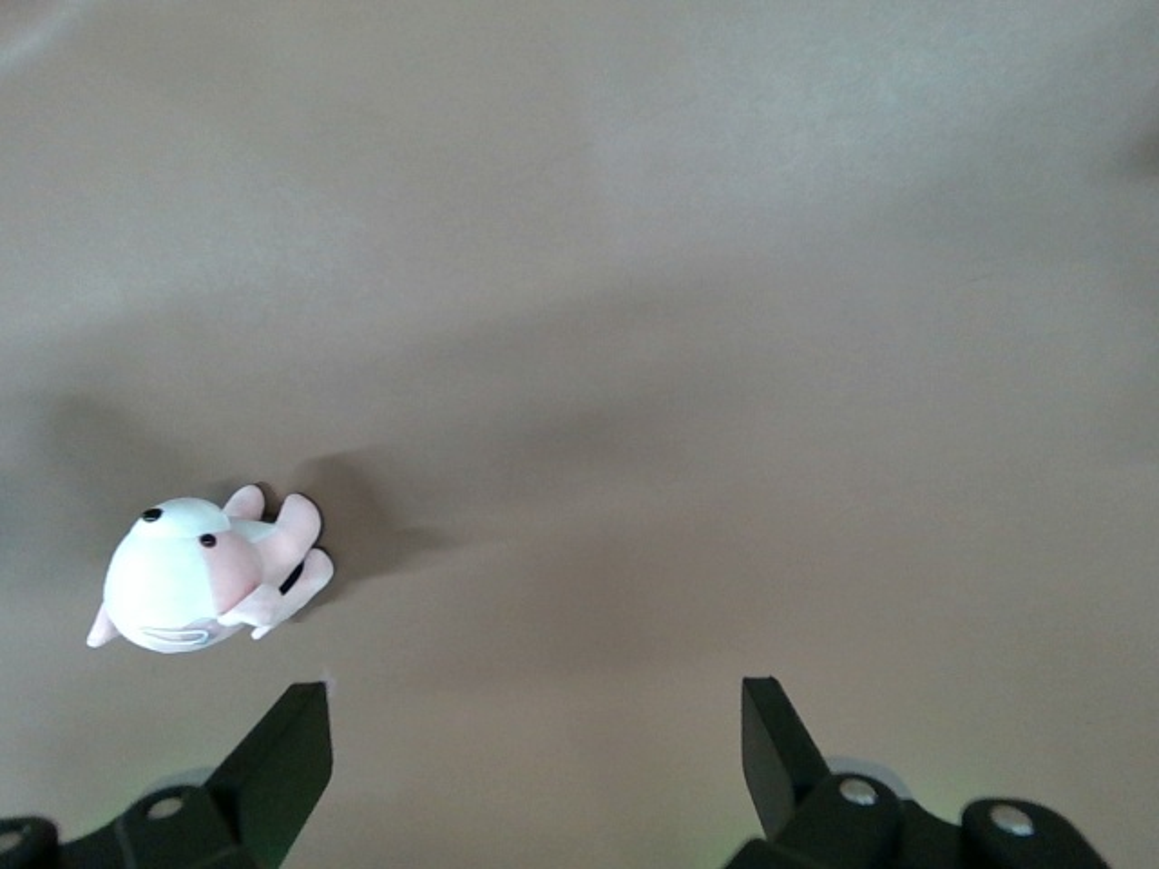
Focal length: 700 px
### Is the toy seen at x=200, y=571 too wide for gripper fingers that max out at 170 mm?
No

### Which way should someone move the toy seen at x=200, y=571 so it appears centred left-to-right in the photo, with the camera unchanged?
Right

